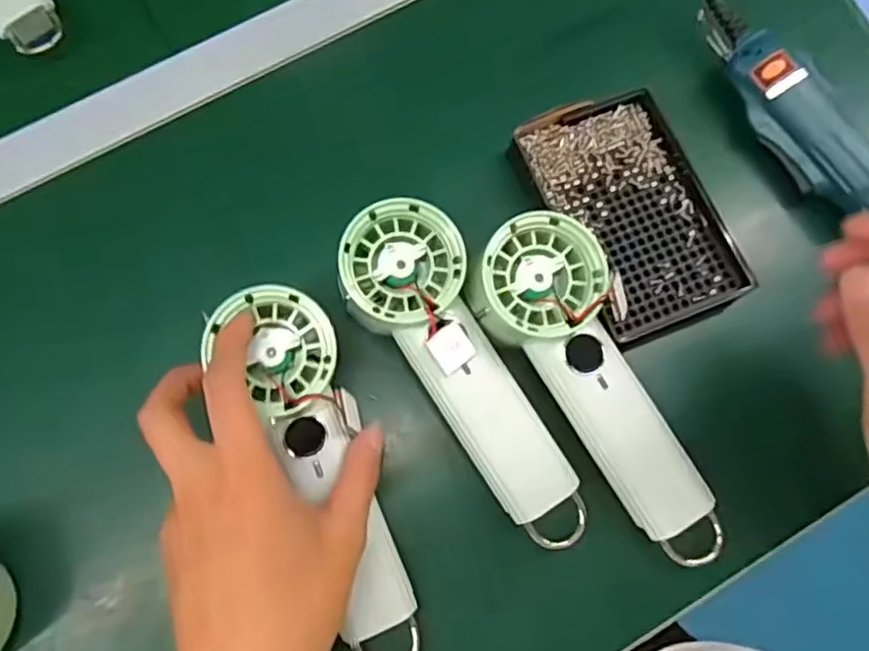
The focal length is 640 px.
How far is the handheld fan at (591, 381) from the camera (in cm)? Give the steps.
Endpoints: (504, 222), (700, 567)
Actual size ≈ 20.5 cm
Apparent size = √((700 − 504)² + (567 − 222)²) = 397 px
Distance from the camera = focal length × actual size / apparent size = 640 × 20.5 / 397 = 33.0 cm
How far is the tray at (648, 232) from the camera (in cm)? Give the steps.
Endpoints: (577, 102), (691, 319)
Actual size ≈ 14.5 cm
Apparent size = √((691 − 577)² + (319 − 102)²) = 245 px
Distance from the camera = focal length × actual size / apparent size = 640 × 14.5 / 245 = 37.9 cm
